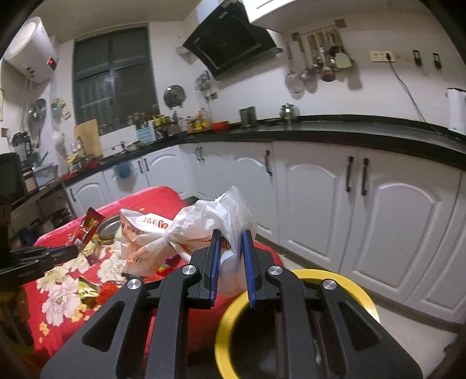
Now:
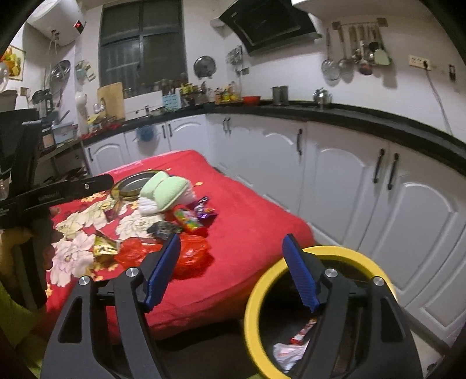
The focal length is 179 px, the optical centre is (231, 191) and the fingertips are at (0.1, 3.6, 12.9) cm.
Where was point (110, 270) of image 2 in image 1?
[95, 310]
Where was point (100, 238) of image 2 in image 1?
[82, 283]
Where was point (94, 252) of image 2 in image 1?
[79, 294]
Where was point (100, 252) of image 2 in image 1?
[84, 295]
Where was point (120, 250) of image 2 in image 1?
[100, 293]
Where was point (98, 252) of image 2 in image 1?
[82, 295]
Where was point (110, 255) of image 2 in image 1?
[93, 297]
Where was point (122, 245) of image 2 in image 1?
[101, 289]
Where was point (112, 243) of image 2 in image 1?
[93, 286]
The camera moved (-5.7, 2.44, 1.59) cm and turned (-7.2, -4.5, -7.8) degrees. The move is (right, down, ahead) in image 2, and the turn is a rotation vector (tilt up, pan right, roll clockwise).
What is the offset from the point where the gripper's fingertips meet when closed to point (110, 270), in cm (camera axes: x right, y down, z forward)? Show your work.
Match in image 1: (95, 310)
Lens distortion: too large to triangulate
Depth by eye ≈ 23.0 cm
Right of the camera ≈ -20.5 cm
Down from the camera ≈ 13.4 cm
Offset = (right, down, depth) - fingertips = (-20.5, 13.4, 23.0) - (0.1, 3.6, 12.9) = (-20.6, 9.8, 10.1) cm
Would closing now pinch that exact spot? no
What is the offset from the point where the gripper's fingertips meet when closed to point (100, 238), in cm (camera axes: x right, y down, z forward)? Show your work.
Match in image 1: (82, 283)
Lens distortion: too large to triangulate
Depth by eye ≈ 24.2 cm
Right of the camera ≈ -23.0 cm
Down from the camera ≈ 8.3 cm
Offset = (right, down, depth) - fingertips = (-23.0, 8.3, 24.2) - (0.1, 3.6, 12.9) = (-23.1, 4.7, 11.3) cm
Would closing now pinch that exact spot? no
